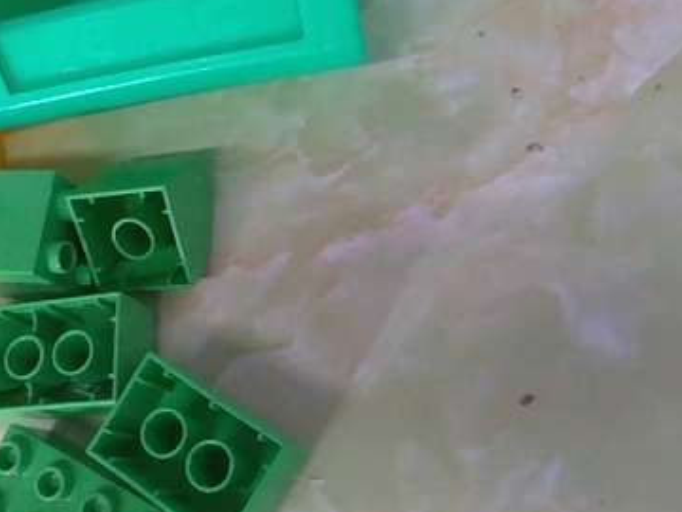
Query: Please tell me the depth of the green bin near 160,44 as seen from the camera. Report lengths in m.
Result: Looks like 0.211 metres.
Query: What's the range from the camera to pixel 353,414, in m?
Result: Depth: 0.201 metres.
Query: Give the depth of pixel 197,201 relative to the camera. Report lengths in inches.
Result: It's about 8.8 inches away.
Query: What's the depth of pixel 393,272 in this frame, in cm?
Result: 21.2 centimetres from the camera.
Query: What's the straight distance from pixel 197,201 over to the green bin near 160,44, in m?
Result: They're about 0.045 metres apart.
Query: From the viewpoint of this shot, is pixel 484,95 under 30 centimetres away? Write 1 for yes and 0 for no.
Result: 1
